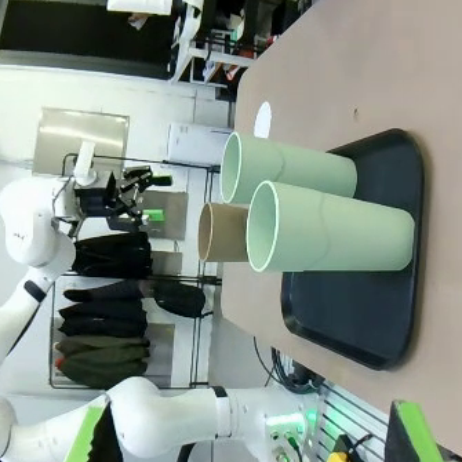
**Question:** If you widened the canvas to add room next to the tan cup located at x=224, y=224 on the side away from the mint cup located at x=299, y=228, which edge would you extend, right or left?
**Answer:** left

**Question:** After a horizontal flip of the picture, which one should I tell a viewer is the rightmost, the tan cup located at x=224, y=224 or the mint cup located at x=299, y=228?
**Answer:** the tan cup

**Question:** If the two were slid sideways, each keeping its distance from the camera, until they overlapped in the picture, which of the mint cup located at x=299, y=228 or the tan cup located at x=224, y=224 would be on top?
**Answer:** the mint cup

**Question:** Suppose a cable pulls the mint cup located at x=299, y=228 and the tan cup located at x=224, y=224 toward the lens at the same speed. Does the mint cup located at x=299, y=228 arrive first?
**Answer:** yes

